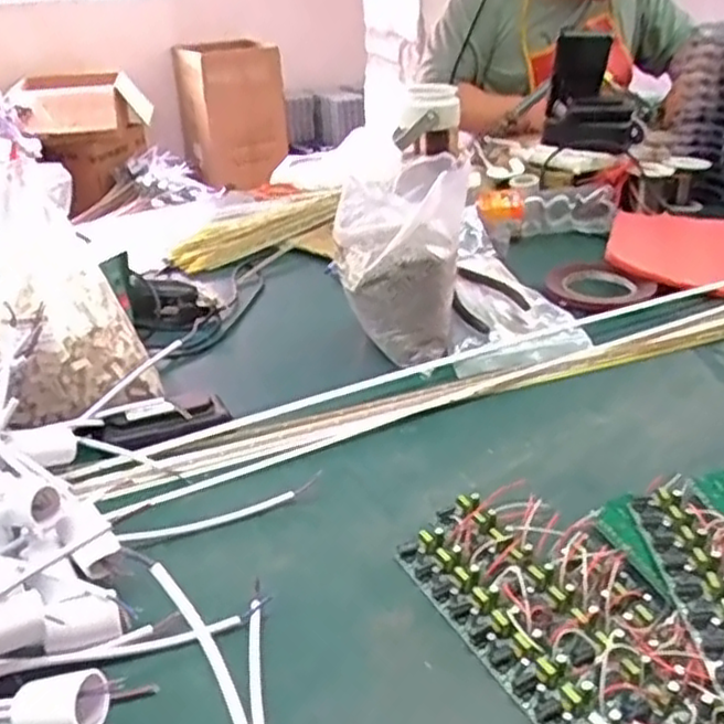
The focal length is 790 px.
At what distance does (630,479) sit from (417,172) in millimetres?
359

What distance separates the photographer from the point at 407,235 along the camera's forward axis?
732 millimetres

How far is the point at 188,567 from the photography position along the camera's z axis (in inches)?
20.96

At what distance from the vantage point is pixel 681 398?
0.682 metres

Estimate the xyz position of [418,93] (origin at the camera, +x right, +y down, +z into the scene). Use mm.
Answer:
(77, -367, 1070)

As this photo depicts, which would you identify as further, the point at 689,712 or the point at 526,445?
the point at 526,445

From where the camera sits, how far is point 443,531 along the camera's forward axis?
536mm

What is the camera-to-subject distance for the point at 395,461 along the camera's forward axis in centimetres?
62.2

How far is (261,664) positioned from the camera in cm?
45.2

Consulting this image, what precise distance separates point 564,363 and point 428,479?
208 mm

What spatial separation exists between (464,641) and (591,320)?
0.423 meters

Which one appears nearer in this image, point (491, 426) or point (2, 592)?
point (2, 592)

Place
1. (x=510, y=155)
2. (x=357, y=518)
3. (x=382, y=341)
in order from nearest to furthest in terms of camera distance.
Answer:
(x=357, y=518) → (x=382, y=341) → (x=510, y=155)

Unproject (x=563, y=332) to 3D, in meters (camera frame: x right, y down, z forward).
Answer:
(0.198, -0.029, 0.773)

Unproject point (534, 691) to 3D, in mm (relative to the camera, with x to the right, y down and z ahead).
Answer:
(93, 178, 427)

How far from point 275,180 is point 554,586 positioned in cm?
103.2

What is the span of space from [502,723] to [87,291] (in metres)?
0.470

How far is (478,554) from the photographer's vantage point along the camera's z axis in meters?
0.521

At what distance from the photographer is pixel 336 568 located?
1.715ft

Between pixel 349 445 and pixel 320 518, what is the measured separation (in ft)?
0.314

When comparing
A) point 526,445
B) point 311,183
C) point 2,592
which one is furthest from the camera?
point 311,183

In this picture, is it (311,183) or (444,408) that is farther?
(311,183)

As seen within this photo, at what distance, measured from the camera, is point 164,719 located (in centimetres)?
42.2
